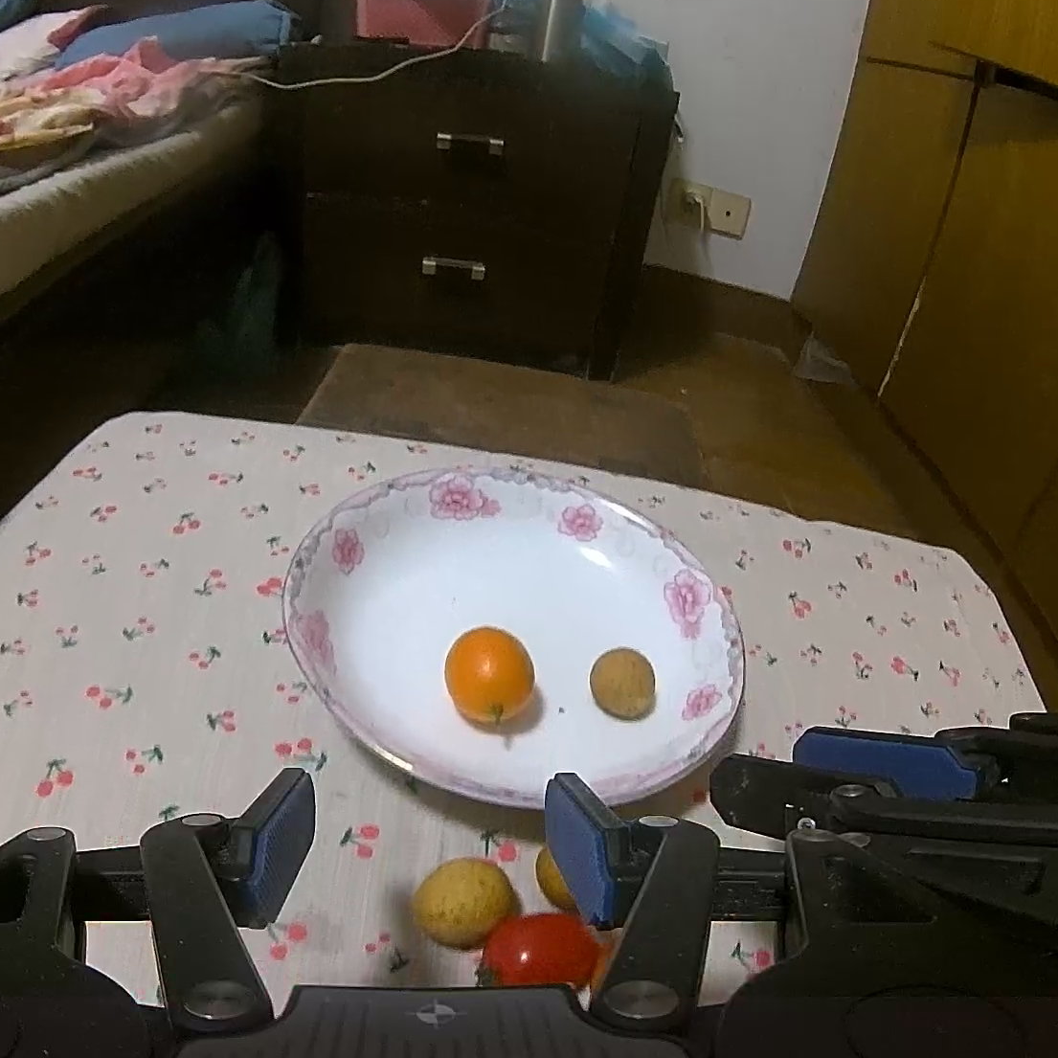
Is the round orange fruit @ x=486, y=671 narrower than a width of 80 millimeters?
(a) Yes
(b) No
(a) Yes
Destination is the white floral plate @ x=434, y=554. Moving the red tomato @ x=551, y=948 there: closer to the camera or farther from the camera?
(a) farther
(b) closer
(a) farther
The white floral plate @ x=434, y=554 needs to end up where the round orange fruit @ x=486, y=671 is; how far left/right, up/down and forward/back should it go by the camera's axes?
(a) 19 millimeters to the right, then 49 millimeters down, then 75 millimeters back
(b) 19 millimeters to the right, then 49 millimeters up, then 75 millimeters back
(a) 19 millimeters to the right, then 49 millimeters down, then 75 millimeters back
